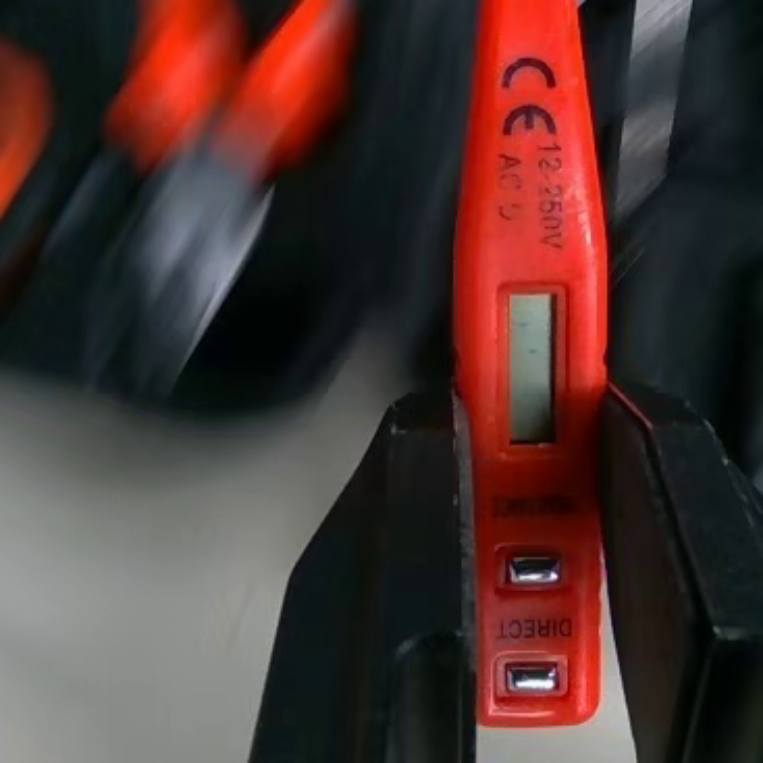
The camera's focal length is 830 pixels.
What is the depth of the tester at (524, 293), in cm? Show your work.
True size ~ 1.6 cm
Edge pixels: (456, 293), (606, 293)
Apparent size = 606 - 456 = 150 px
Depth = focal length * true size / apparent size = 830 * 1.6 / 150 = 8.9 cm
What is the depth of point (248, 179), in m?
0.16
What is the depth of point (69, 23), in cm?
16.5
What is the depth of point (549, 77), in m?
0.09
